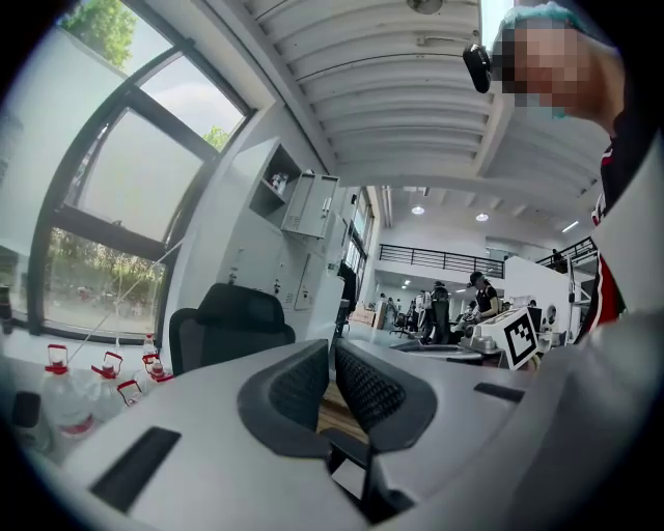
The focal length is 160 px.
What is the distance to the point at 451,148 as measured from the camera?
1382mm

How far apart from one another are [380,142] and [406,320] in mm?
4543

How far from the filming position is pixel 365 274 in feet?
18.31

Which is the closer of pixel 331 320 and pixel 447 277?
pixel 331 320

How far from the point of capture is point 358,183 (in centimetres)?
212.8

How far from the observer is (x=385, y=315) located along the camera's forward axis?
5109mm

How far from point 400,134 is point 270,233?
6.073 ft

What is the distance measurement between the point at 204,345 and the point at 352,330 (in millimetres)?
3919

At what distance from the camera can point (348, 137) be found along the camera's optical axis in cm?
168.4

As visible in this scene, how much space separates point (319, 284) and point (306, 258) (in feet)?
1.11

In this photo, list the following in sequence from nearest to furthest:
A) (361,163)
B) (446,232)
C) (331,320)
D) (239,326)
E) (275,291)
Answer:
1. (239,326)
2. (275,291)
3. (331,320)
4. (361,163)
5. (446,232)

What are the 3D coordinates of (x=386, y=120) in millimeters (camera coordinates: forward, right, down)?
(1330, 568, -1567)

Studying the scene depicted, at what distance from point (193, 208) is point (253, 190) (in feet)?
2.34

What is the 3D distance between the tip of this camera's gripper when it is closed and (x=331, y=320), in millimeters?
1726

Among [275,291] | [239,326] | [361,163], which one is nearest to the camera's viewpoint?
[239,326]

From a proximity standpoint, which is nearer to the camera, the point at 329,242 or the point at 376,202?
the point at 329,242

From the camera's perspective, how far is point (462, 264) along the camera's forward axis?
5494 millimetres

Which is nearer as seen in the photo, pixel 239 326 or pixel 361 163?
pixel 239 326

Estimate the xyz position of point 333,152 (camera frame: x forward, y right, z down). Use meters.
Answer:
(1.979, -0.015, -1.579)

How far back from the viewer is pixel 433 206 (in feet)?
18.73

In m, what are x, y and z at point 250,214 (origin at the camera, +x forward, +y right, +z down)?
(0.672, -0.395, -0.232)

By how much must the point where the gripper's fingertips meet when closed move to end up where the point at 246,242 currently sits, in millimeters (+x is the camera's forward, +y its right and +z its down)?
(568, -421, -153)

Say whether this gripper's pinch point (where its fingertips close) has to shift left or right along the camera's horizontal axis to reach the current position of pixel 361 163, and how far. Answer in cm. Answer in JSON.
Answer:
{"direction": "right", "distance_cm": 38.1}

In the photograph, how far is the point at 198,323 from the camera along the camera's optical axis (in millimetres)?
457

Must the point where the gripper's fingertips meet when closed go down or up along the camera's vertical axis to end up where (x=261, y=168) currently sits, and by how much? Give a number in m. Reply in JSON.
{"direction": "up", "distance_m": 0.525}

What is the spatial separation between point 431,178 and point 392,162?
1.812 feet

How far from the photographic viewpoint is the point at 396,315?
461.8cm
